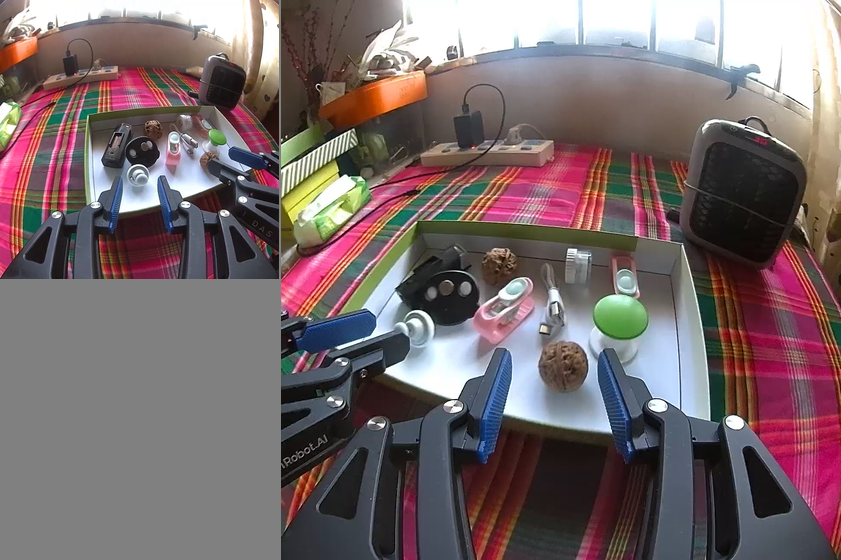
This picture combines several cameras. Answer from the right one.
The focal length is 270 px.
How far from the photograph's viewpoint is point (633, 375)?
0.513 feet

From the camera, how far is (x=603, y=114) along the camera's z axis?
0.449 metres

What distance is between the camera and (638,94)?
40.4 centimetres

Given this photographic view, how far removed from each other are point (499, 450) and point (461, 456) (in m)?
0.076

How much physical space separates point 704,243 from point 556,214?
16.1 centimetres

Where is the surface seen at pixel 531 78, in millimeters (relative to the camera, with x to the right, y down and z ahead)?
(-56, -417, 428)

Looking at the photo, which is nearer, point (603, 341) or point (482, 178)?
point (603, 341)

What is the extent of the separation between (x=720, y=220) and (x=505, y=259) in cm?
19.6

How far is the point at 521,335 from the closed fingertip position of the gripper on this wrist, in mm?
56

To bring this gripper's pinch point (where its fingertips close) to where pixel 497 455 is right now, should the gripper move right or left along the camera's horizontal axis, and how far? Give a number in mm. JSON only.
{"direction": "left", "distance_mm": 32}

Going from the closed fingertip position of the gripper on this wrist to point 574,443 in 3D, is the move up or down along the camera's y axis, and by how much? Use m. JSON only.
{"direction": "down", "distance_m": 0.050}

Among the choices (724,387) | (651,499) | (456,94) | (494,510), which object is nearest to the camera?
(651,499)

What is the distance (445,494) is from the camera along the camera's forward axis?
41mm

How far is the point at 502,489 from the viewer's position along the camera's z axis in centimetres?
10.8

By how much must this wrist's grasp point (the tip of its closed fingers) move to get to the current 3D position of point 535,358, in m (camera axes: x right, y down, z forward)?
(-0.013, 0.010, 0.038)

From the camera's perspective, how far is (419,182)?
38.7cm

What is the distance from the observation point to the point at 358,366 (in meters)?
0.090

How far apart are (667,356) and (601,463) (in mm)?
83

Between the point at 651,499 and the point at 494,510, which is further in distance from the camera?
the point at 494,510

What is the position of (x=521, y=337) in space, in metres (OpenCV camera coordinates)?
(-0.027, 0.039, 0.177)

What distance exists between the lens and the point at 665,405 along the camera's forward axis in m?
0.076

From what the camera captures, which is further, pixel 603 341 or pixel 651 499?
pixel 603 341

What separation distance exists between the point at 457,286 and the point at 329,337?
0.330 ft

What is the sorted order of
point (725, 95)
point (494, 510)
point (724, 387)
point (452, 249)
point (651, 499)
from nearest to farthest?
point (651, 499)
point (494, 510)
point (724, 387)
point (452, 249)
point (725, 95)

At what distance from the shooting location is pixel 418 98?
1.421ft

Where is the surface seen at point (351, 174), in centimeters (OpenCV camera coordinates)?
(-48.4, -25.4, 43.8)

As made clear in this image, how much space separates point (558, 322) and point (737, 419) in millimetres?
123
